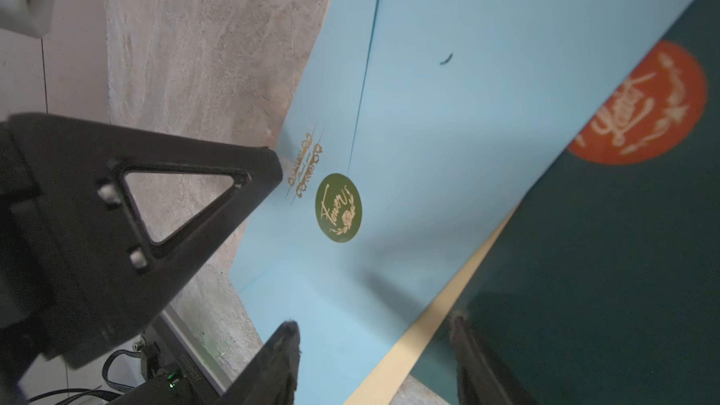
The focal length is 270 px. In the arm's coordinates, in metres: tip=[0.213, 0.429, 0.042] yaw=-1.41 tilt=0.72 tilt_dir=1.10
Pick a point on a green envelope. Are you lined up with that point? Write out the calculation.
Green envelope: pixel (624, 277)
Going straight down, the gripper lands at: (409, 302)
Error right in the picture ≈ 0.067 m
Error up in the picture ≈ 0.027 m
Picture right, in the arm's axes = (cos(yaw), sin(yaw)) = (cos(-1.41), sin(-1.41)) = (0.160, -0.987)
Picture up, in the arm's axes = (-sin(yaw), cos(yaw)) = (0.987, 0.160)
Move = error right × picture right + error up × picture up = 0.067 × (0.160, -0.987) + 0.027 × (0.987, 0.160) = (0.037, -0.062) m
New position = tip + move = (0.213, 0.429) + (0.037, -0.062) = (0.250, 0.367) m
Distance to move = √(0.037² + (-0.062)²) = 0.072 m
Lined up (within 0.02 m)? 0.072 ≥ 0.02, so no
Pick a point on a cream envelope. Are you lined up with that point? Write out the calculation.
Cream envelope: pixel (399, 357)
Going straight down, the gripper lands at: (409, 302)
Error right in the picture ≈ -0.005 m
Error up in the picture ≈ -0.026 m
Picture right, in the arm's axes = (cos(yaw), sin(yaw)) = (cos(-1.41), sin(-1.41)) = (0.160, -0.987)
Picture up, in the arm's axes = (-sin(yaw), cos(yaw)) = (0.987, 0.160)
Move = error right × picture right + error up × picture up = -0.005 × (0.160, -0.987) + (-0.026) × (0.987, 0.160) = (-0.026, 0.001) m
New position = tip + move = (0.213, 0.429) + (-0.026, 0.001) = (0.187, 0.430) m
Distance to move = √((-0.026)² + 0.001²) = 0.026 m
Lined up (within 0.02 m)? 0.026 ≥ 0.02, so no
